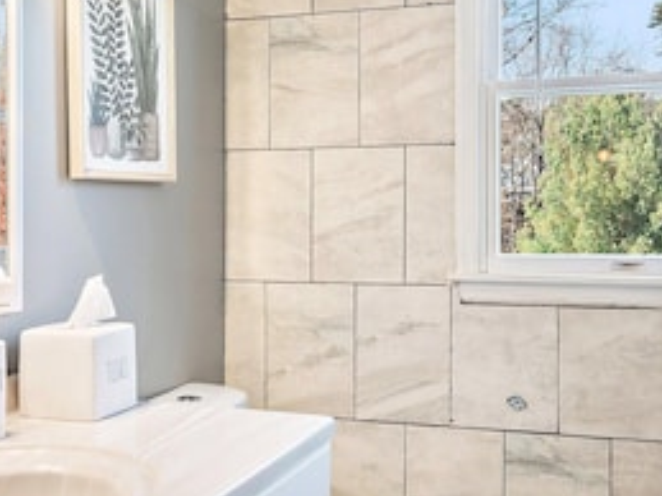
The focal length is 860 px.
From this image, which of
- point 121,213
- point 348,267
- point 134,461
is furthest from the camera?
point 348,267

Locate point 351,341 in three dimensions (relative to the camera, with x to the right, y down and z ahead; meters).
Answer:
(0.06, 0.25, 2.29)

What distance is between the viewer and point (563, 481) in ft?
6.92

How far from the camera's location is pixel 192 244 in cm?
224

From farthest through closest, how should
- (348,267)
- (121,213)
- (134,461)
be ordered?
(348,267) > (121,213) > (134,461)

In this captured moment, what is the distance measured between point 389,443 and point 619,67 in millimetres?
1125

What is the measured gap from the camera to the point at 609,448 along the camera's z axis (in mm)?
2076

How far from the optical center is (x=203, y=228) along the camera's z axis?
2290 millimetres

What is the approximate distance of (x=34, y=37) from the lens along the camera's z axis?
65.5 inches

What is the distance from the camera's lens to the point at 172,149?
2.08 meters

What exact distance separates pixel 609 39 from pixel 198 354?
132 cm

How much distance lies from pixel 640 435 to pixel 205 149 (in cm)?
132

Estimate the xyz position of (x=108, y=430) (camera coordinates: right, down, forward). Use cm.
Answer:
(-38, 31, 145)

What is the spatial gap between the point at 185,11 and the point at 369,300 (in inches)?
34.6

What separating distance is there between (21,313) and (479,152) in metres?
1.18

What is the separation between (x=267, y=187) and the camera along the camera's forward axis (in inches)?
93.3

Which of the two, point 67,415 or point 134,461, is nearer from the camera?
point 134,461

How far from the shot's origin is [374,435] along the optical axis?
2.27m

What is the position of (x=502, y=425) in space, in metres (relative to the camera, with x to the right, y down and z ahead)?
(0.43, 0.45, 2.16)

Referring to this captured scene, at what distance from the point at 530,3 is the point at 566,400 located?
1.01 meters

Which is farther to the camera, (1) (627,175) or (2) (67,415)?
(1) (627,175)

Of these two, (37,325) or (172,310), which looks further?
(172,310)

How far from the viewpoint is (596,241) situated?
7.10 feet
